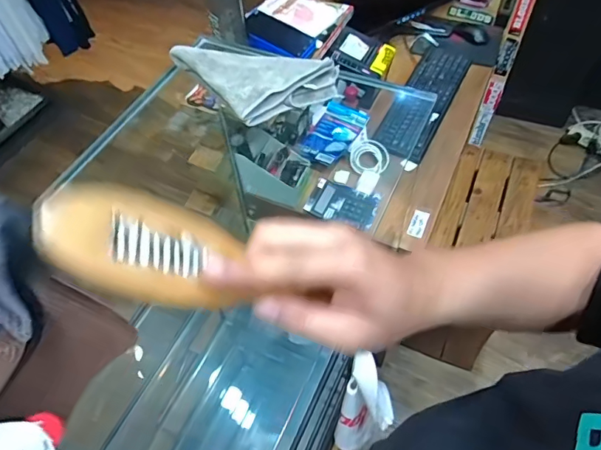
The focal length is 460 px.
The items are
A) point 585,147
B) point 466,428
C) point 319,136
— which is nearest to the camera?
point 466,428

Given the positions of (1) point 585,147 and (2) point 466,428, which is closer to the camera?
(2) point 466,428

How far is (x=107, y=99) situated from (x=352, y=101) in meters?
1.788

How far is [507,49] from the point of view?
1551 mm

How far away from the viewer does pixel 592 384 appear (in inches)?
11.77

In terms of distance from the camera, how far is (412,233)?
3.387 ft

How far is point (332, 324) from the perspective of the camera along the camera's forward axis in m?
0.304

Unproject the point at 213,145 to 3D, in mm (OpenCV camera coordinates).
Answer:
(-192, -175, 1007)

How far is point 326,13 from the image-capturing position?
1.110 meters

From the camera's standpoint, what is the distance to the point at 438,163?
3.958 ft

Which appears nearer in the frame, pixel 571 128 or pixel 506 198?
pixel 506 198

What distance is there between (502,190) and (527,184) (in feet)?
0.266

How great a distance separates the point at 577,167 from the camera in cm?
221.2

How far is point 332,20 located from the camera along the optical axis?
110.2 cm

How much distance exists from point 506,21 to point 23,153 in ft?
7.762

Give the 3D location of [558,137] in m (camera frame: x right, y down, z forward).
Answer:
(1.337, -0.453, 2.364)

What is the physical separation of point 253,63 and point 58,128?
2191mm

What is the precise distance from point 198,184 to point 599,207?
1.901m

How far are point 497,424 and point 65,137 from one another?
2606mm

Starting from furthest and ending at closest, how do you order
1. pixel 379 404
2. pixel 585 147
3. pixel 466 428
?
pixel 585 147 > pixel 379 404 > pixel 466 428

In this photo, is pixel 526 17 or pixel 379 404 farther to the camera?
pixel 526 17

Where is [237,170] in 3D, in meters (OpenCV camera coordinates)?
(-0.143, -0.123, 1.031)

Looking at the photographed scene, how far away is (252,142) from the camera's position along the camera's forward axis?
3.483 ft
